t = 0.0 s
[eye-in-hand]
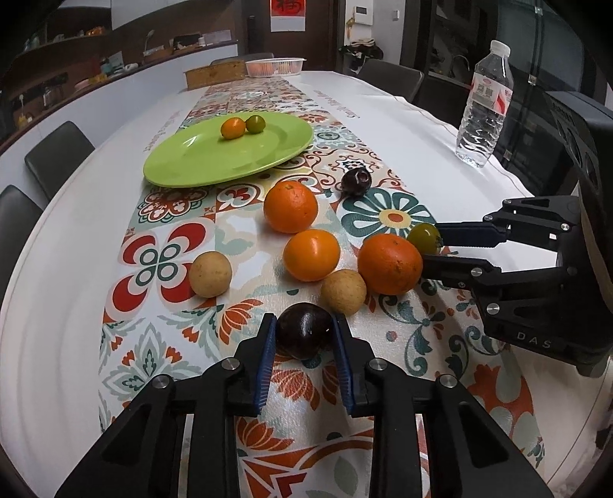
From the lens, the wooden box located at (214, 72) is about 69.2 cm away.
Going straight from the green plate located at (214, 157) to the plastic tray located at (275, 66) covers 82.3 cm.
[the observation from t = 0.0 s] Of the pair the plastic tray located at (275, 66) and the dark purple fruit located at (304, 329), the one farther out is the plastic tray.
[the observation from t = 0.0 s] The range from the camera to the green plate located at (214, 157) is 25.2 cm.
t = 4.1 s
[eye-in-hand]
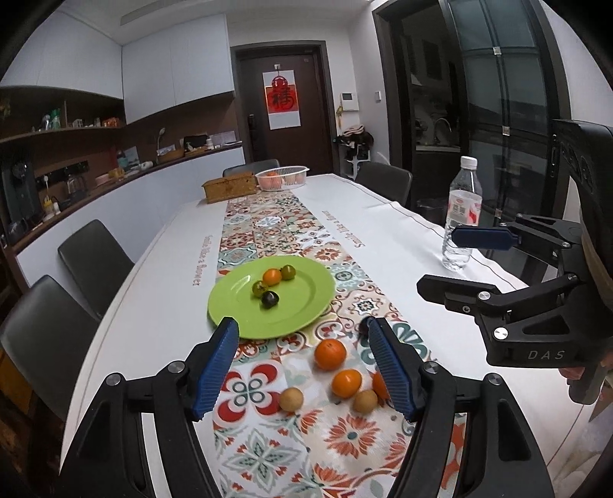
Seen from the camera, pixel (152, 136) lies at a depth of 169.8 cm.
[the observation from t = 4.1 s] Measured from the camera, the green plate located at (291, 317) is 34.6 cm away.
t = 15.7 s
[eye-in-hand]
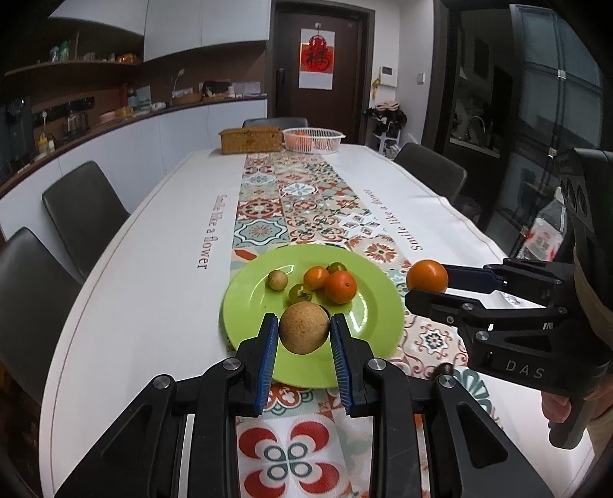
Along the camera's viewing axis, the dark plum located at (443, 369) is 19.9 cm out.
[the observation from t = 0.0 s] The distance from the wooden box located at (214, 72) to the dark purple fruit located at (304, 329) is 106.7 cm.
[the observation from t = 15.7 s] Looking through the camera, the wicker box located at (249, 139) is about 84.5 cm away.
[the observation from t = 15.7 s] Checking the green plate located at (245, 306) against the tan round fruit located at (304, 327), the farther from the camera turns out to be the green plate.
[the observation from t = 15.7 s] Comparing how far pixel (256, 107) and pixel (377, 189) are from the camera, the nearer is pixel (377, 189).
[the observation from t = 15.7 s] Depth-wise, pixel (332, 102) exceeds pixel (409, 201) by 138.6 cm.
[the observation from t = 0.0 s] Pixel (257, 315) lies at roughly 13.6 cm from the camera.
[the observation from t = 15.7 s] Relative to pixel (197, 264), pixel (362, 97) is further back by 149.9 cm.
